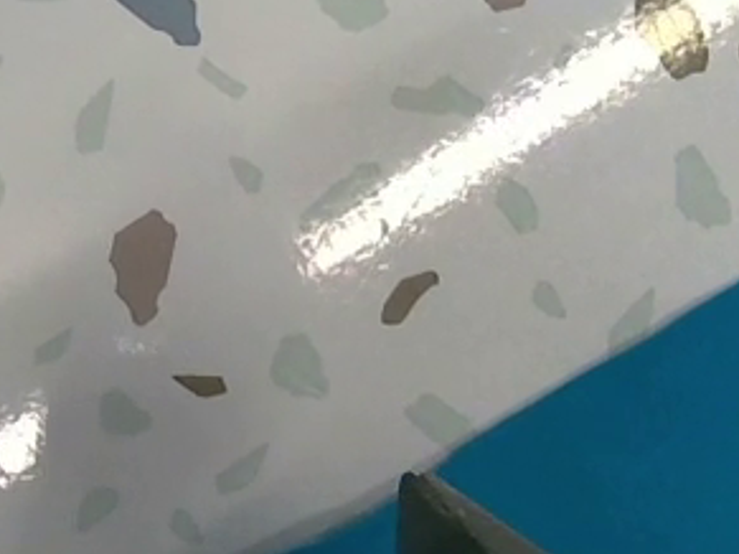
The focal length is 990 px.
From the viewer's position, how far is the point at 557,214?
20.8 cm

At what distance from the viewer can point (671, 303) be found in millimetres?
211

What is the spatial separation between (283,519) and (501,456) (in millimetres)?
46

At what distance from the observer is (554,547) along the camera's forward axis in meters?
0.207

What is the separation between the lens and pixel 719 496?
0.212m

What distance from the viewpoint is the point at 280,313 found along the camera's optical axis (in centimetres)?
20.0

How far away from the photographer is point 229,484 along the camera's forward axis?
198 millimetres

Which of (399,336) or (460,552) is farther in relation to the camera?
(399,336)

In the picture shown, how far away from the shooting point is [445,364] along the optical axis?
205mm

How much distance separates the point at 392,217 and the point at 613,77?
0.173 feet

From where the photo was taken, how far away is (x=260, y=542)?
0.653 feet

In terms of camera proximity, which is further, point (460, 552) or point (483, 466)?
point (483, 466)

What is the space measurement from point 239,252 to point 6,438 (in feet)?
0.199

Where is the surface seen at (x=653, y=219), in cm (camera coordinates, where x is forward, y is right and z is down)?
(21.1, 5.7, -1.1)

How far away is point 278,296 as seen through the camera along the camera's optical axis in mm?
200

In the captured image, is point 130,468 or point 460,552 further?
point 130,468

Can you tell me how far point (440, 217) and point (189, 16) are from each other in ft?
0.213

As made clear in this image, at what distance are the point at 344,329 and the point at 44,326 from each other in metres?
0.061

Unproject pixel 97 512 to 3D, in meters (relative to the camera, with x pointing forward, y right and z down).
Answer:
(0.194, -0.055, 0.048)

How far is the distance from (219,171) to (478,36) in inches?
2.31

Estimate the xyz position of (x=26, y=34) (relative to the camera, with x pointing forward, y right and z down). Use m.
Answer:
(0.194, -0.069, -0.049)
